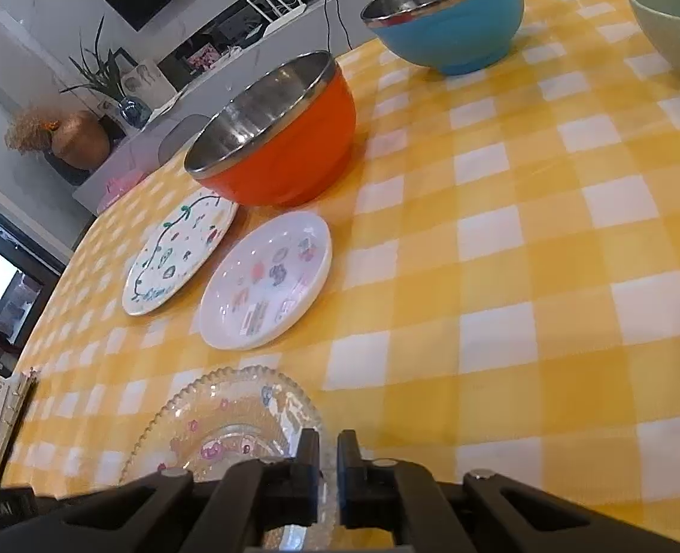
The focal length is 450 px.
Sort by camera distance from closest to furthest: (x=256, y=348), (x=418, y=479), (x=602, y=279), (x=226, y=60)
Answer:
(x=418, y=479) < (x=602, y=279) < (x=256, y=348) < (x=226, y=60)

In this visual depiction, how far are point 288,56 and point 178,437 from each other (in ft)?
5.324

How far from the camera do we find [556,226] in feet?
0.563

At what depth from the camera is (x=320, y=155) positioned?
10.28 inches

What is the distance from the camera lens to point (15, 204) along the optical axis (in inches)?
80.99

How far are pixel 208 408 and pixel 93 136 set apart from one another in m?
2.357

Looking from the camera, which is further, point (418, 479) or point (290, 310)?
point (290, 310)

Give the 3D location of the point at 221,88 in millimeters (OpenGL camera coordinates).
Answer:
(-467, 770, -1662)

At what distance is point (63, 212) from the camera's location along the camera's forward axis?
7.616 ft

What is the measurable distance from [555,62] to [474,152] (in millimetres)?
102

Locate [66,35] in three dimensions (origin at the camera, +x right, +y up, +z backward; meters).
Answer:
(-1.302, 1.233, -1.658)

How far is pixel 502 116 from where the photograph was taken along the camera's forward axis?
0.782 ft

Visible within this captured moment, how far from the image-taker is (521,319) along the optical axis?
0.156m

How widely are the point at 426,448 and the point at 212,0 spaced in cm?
197.1

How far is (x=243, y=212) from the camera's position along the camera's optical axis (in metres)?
0.342

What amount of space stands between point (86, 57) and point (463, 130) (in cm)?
221.9

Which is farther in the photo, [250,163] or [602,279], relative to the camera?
[250,163]

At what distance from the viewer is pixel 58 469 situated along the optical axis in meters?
0.281

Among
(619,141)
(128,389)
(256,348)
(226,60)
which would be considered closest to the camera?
(619,141)

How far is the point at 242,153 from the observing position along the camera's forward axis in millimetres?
240

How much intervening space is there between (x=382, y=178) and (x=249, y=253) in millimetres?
95

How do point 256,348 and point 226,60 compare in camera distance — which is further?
point 226,60

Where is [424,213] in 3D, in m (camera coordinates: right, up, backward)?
(0.043, 0.032, -0.223)
